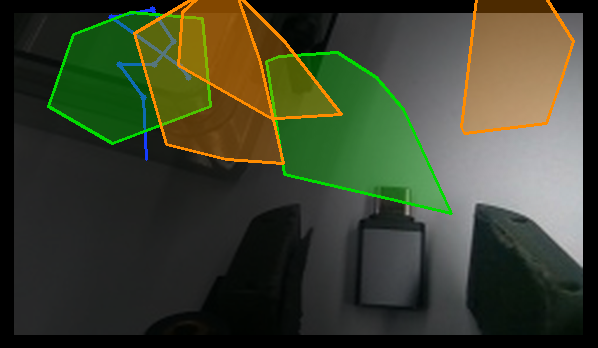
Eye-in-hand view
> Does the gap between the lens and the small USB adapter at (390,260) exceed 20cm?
no
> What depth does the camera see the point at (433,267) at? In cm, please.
11.2cm
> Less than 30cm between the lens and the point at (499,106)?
yes
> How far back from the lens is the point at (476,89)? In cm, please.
12.7cm
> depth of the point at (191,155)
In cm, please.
10.6cm
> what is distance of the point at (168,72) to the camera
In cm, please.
13.0cm
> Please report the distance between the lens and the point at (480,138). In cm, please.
12.2cm
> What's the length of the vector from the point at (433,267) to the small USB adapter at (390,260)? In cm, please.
1.2cm
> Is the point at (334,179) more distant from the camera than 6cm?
yes
